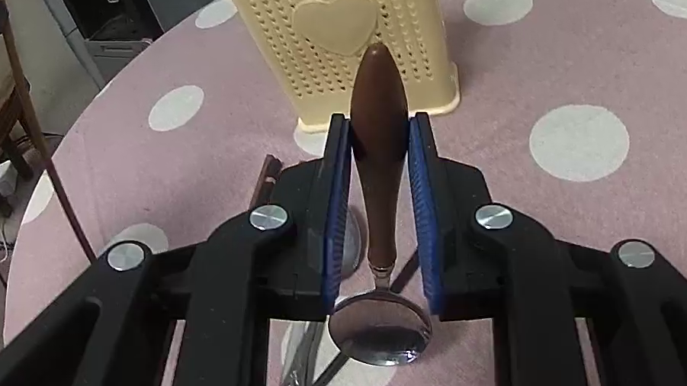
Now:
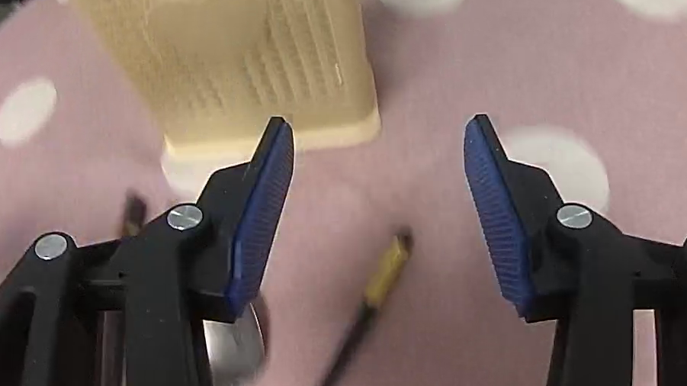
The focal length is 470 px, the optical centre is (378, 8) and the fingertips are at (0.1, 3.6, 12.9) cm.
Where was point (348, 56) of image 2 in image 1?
[433, 52]
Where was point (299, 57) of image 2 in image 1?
[399, 53]
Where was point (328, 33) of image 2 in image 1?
[418, 35]
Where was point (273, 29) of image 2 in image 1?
[381, 32]
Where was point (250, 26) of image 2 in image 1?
[365, 30]
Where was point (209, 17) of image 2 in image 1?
[337, 20]
